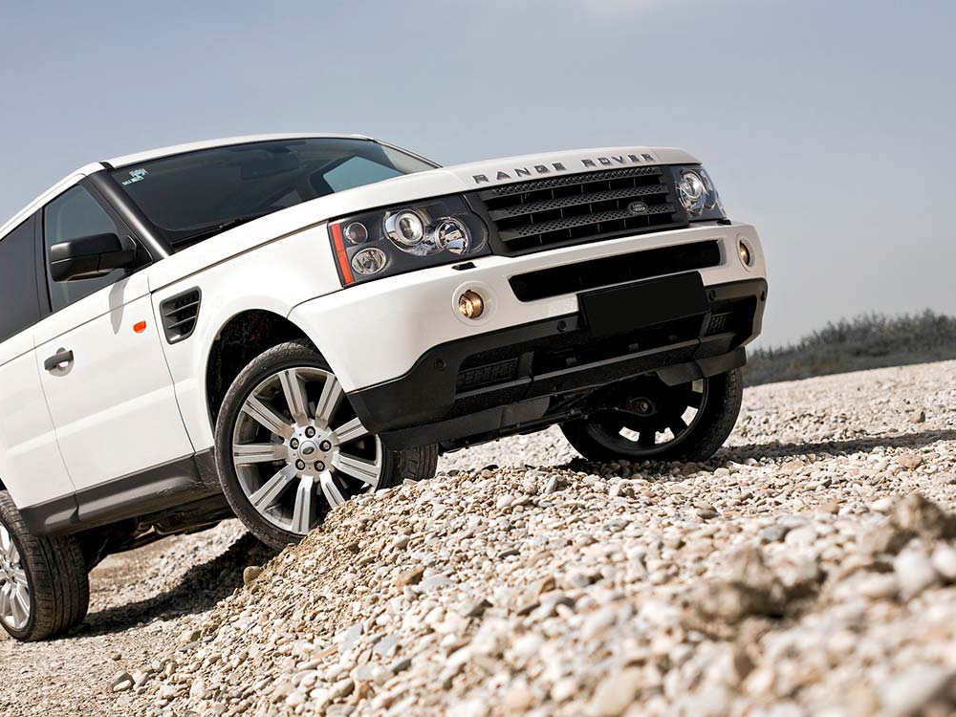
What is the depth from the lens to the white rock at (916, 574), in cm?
215.6
